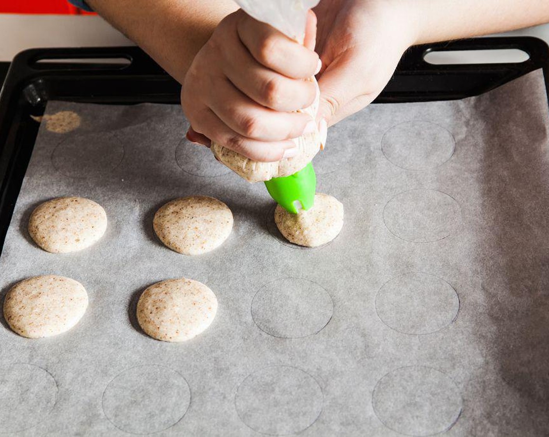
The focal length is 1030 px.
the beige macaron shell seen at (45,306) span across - 2 in
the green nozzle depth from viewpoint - 26 in
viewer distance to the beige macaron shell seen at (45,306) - 26 in
